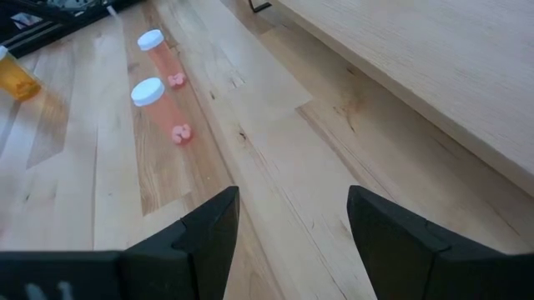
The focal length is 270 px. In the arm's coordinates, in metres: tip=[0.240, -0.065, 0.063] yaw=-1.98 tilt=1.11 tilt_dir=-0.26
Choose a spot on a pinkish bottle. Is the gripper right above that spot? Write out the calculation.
Pinkish bottle: at (151, 42)
Going straight down, the gripper lands at: (322, 259)
Offset right in the image ≈ -0.140 m
Offset up in the image ≈ 0.210 m
Image right, in the arm's axes = (cos(yaw), sin(yaw)) = (cos(-1.98), sin(-1.98)) = (-0.398, -0.917)
Image up, in the arm's axes = (-sin(yaw), cos(yaw)) = (0.917, -0.398)
Move = offset right × image right + offset up × image up = -0.140 × (-0.398, -0.917) + 0.210 × (0.917, -0.398) = (0.248, 0.045) m
Target = tip + move = (0.240, -0.065) + (0.248, 0.045) = (0.488, -0.020) m
Length of the move = √(0.248² + 0.045²) = 0.252 m
Lined up (within 0.02 m)? 0.252 ≥ 0.02, so no
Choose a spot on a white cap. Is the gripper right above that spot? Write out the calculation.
White cap: at (147, 92)
Going straight down, the gripper lands at: (322, 259)
Offset right in the image ≈ -0.117 m
Offset up in the image ≈ 0.121 m
Image right, in the arm's axes = (cos(yaw), sin(yaw)) = (cos(-1.98), sin(-1.98)) = (-0.398, -0.917)
Image up, in the arm's axes = (-sin(yaw), cos(yaw)) = (0.917, -0.398)
Move = offset right × image right + offset up × image up = -0.117 × (-0.398, -0.917) + 0.121 × (0.917, -0.398) = (0.158, 0.059) m
Target = tip + move = (0.240, -0.065) + (0.158, 0.059) = (0.398, -0.006) m
Length of the move = √(0.158² + 0.059²) = 0.169 m
Lined up (within 0.02 m)? 0.169 ≥ 0.02, so no
